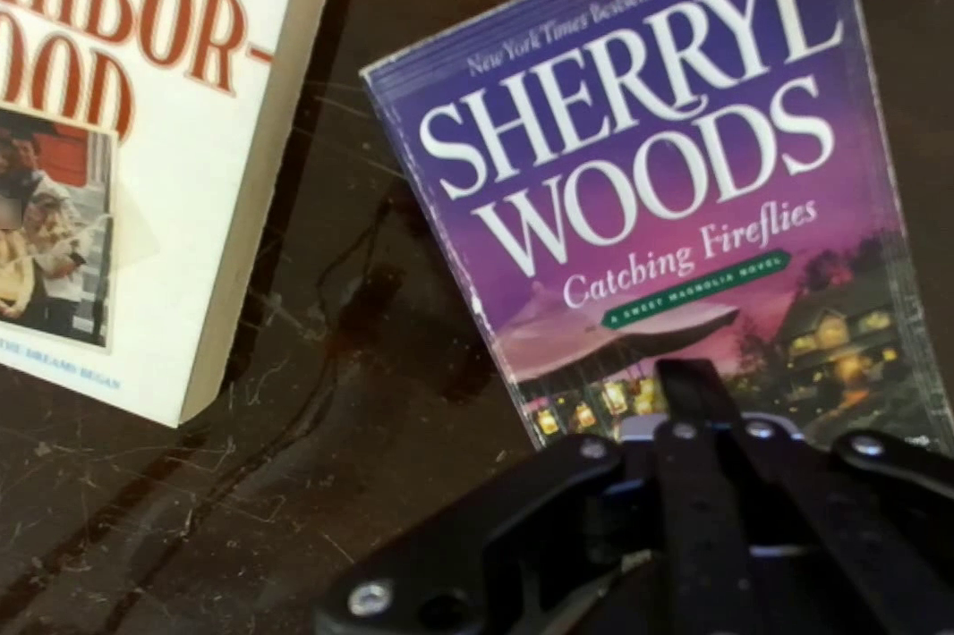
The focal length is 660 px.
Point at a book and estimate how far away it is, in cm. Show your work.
Pixel: (637, 132)
Edges: (464, 292), (896, 190)
Apparent size = sqrt((896 - 464)^2 + (292 - 190)^2) = 444 px
Actual size ≈ 10.2 cm
Depth = focal length * actual size / apparent size = 660 * 10.2 / 444 = 15.2 cm
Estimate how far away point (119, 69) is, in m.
0.15
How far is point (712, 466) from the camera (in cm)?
10.8
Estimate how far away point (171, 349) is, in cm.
17.4
